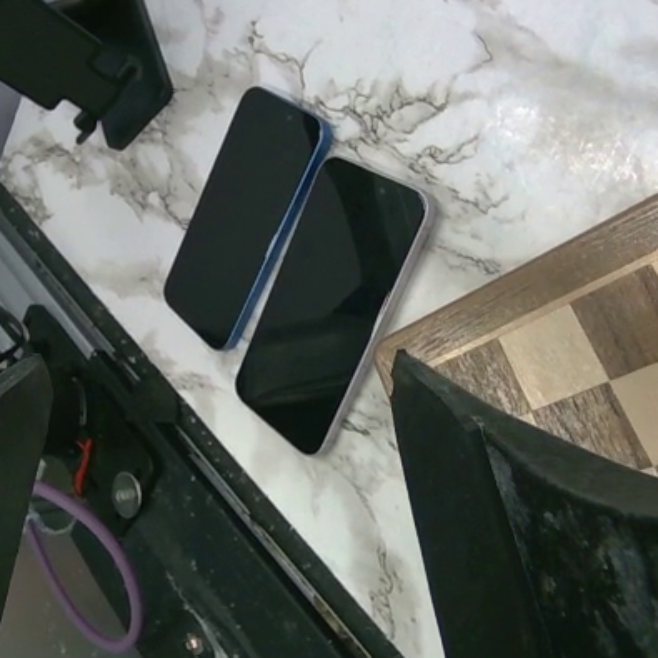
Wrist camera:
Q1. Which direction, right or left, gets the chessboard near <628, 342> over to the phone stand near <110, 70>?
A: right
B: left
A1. B: left

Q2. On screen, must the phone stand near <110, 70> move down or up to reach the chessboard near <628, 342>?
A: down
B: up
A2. A: down

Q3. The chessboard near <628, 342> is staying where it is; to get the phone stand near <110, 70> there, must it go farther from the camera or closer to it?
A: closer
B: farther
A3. A: closer

